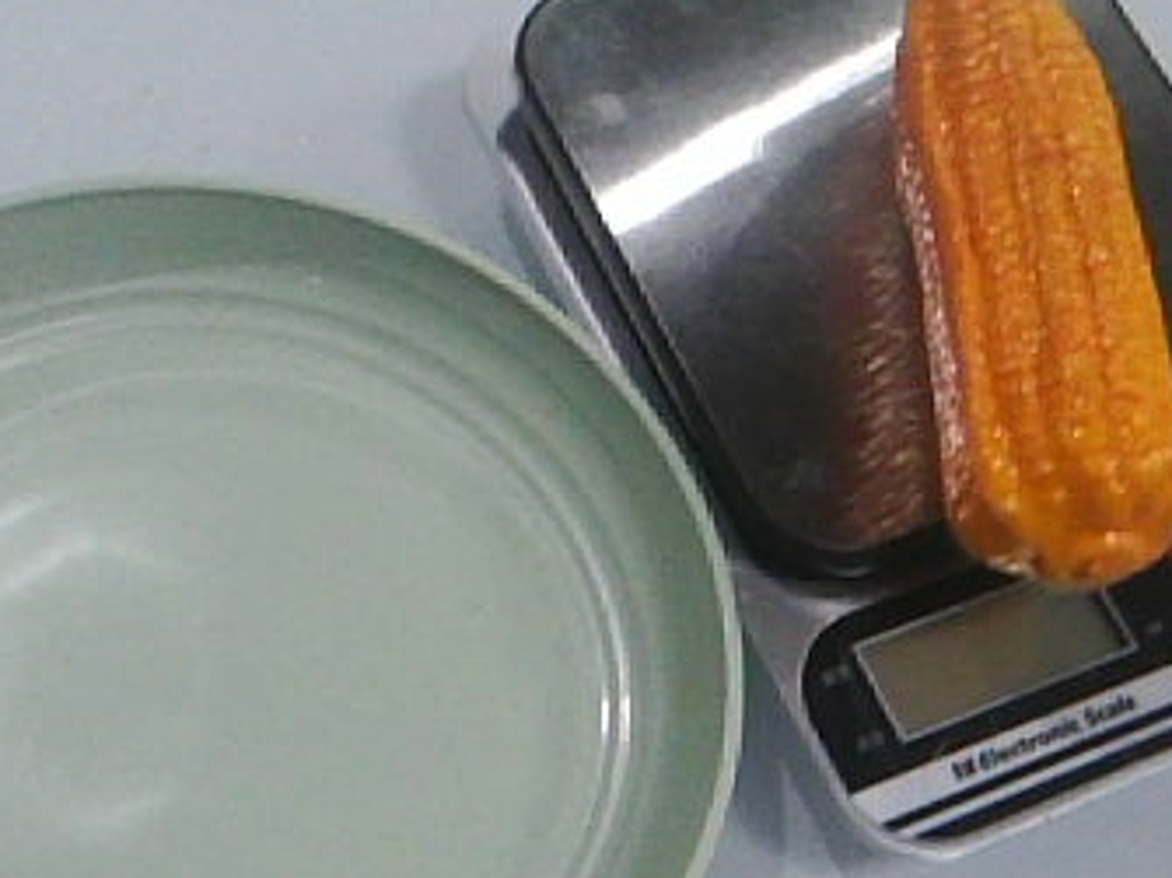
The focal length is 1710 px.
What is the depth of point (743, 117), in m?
0.35
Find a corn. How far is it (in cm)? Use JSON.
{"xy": [1068, 463], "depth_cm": 29.1}
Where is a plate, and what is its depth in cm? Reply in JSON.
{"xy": [180, 571], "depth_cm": 32.9}
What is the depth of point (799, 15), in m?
0.36
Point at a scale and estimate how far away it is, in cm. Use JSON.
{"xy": [687, 117], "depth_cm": 35.0}
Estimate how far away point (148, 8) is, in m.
0.39
